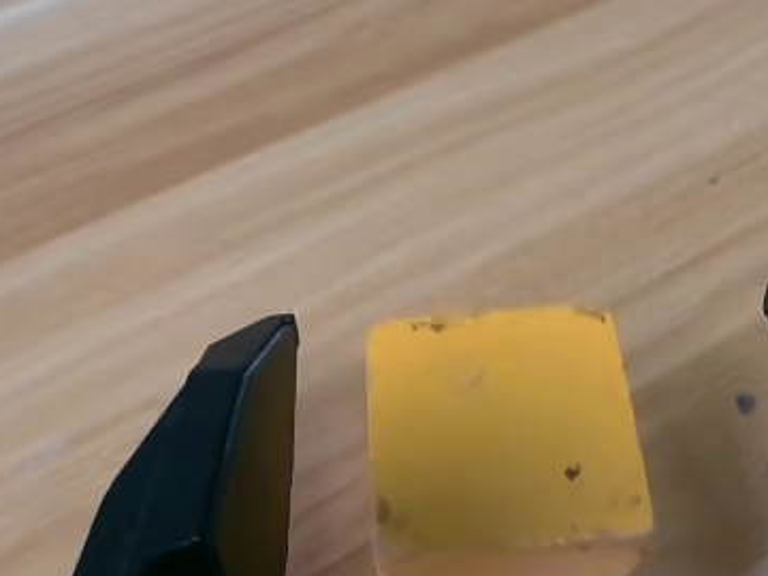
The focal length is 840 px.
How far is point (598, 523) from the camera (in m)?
0.12
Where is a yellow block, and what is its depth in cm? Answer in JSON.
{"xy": [500, 434], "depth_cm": 12.2}
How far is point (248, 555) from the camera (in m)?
0.09
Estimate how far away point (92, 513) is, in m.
0.16
